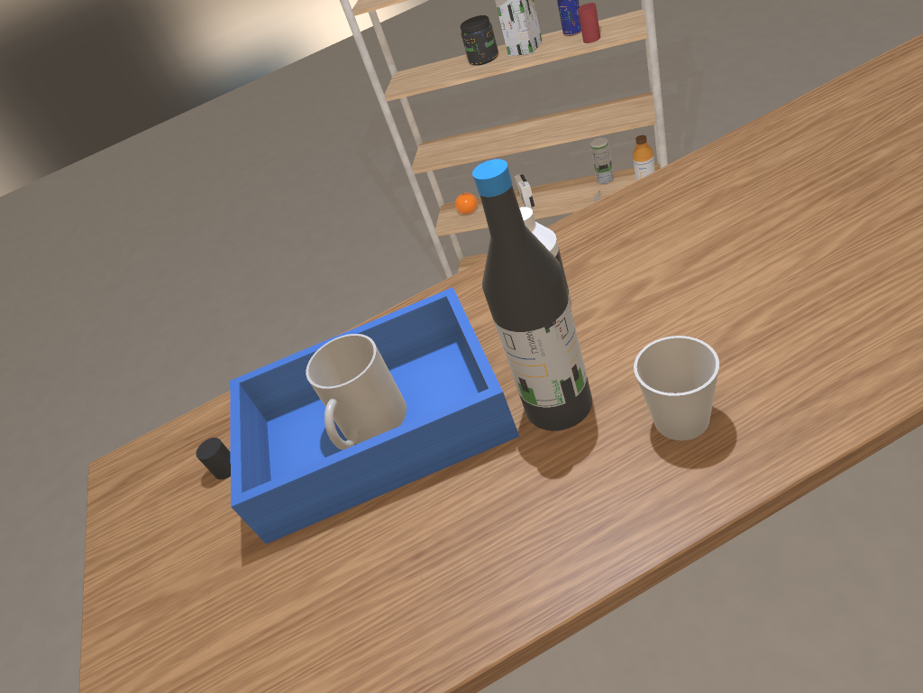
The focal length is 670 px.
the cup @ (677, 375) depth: 68.3 cm
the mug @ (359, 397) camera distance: 73.3 cm
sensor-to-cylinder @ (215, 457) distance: 79.3 cm
